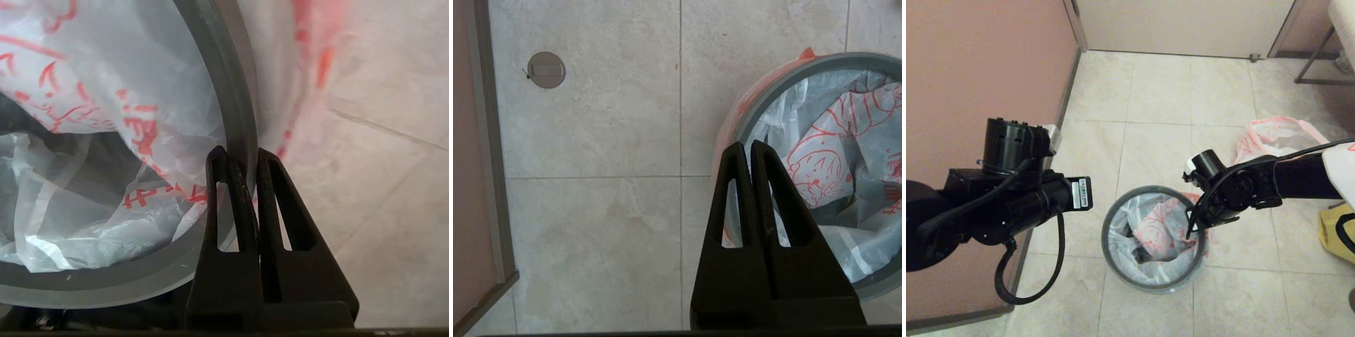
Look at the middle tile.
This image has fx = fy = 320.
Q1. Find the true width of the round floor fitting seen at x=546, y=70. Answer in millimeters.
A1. approx. 62 mm

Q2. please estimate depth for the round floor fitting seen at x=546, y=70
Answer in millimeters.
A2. approx. 535 mm

